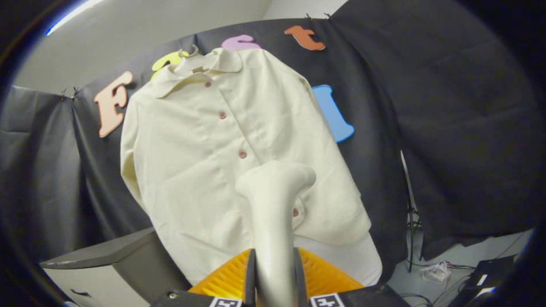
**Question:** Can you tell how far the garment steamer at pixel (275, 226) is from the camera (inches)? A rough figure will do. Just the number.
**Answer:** 5

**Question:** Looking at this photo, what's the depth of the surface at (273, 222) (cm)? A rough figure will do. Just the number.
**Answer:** 14

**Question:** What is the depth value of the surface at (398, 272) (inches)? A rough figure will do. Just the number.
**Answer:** 36

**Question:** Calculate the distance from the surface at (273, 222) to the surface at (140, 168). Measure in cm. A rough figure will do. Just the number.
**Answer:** 32

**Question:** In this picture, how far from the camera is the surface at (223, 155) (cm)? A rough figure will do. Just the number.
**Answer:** 35

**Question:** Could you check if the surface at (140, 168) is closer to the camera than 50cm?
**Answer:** yes

